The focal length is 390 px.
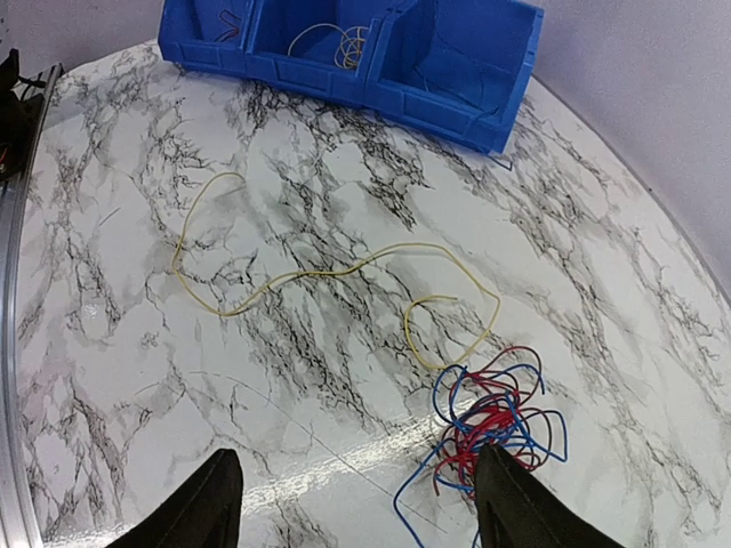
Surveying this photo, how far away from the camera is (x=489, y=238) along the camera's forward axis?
0.338m

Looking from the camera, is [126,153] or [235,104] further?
[235,104]

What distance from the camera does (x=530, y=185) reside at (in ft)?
1.234

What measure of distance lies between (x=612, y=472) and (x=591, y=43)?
50.4cm

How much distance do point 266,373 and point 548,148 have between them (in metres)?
0.389

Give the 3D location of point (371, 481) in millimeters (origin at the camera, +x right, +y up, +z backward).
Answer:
(10, -138, -234)

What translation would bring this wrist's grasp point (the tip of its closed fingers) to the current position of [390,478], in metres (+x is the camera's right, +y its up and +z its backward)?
(0.021, -0.085, -0.142)

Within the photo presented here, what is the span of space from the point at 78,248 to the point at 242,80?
0.291m

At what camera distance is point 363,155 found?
0.384 meters

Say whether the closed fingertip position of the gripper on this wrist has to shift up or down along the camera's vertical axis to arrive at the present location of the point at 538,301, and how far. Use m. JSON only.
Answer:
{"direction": "up", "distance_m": 0.026}

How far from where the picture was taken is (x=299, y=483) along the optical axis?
9.12 inches

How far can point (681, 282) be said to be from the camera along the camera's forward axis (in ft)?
1.064

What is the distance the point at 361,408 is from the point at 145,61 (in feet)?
1.935

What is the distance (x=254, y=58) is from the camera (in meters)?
0.394

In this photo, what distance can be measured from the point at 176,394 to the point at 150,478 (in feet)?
0.218

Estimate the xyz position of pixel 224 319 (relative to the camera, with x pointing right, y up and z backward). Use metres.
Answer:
(-0.101, -0.037, -0.290)

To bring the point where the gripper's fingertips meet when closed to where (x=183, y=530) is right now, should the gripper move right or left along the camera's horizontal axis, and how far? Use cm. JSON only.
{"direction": "left", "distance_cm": 3.4}

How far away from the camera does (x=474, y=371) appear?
0.901 feet

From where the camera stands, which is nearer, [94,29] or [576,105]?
[576,105]

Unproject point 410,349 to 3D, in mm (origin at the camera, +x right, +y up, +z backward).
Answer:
(40, -58, -283)

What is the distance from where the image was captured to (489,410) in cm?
25.8

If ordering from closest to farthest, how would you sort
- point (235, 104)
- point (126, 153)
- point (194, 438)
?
point (194, 438)
point (126, 153)
point (235, 104)

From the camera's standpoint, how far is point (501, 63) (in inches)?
18.93

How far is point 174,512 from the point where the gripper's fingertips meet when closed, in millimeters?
49

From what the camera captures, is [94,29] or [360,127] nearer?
[360,127]

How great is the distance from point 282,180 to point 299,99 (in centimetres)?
13.5

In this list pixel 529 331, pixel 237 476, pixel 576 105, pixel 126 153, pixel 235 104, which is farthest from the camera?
pixel 576 105
